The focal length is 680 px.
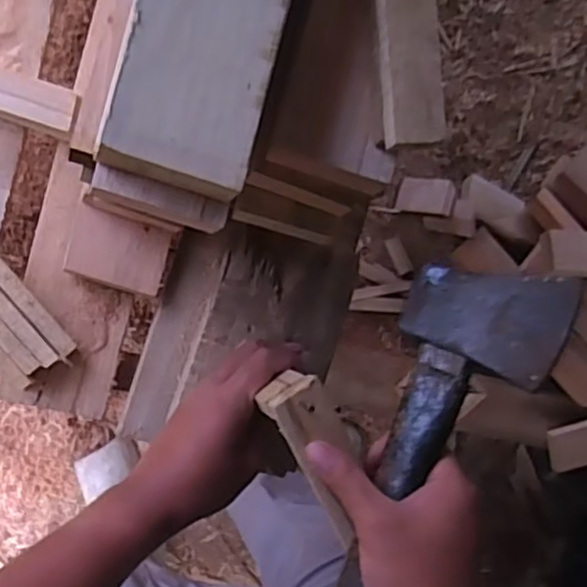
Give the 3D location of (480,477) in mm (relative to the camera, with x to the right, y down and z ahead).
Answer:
(390, 389, 1438)

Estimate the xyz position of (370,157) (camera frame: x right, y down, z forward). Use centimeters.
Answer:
(4.8, -8.6, 45.1)

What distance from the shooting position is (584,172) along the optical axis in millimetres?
1462

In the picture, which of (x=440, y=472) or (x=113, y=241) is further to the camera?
(x=113, y=241)

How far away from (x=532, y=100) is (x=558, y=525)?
87.1 centimetres

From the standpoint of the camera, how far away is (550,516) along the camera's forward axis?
1.418 m

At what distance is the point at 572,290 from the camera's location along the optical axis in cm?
42.6

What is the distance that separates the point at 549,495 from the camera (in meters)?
1.417

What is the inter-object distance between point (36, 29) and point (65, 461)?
90.7 cm

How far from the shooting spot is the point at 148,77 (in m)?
0.362

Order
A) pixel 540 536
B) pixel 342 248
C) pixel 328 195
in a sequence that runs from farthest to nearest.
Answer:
pixel 540 536 → pixel 342 248 → pixel 328 195

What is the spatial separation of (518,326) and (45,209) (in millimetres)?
385

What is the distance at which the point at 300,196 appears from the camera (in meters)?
0.509

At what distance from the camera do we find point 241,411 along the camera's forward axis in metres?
0.464

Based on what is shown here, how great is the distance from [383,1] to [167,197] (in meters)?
0.176

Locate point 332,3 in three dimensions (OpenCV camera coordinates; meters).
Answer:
(0.022, -0.180, 0.450)

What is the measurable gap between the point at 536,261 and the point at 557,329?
0.994m

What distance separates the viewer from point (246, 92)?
37.9cm

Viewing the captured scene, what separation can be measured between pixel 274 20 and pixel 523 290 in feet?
0.719

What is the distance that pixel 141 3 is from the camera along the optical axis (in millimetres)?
362

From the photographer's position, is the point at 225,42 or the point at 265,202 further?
the point at 265,202

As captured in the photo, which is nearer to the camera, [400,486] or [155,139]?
[155,139]

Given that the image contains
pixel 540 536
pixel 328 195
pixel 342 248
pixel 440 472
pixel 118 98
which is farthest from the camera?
pixel 540 536
